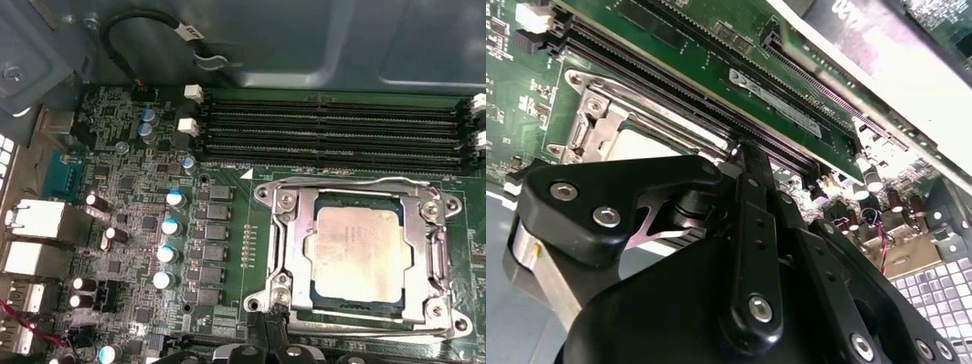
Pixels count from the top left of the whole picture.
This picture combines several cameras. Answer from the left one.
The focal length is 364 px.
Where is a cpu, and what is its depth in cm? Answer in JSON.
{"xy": [355, 255], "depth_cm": 16.9}
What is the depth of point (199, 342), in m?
0.168
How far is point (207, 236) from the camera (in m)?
0.181
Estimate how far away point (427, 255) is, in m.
0.168
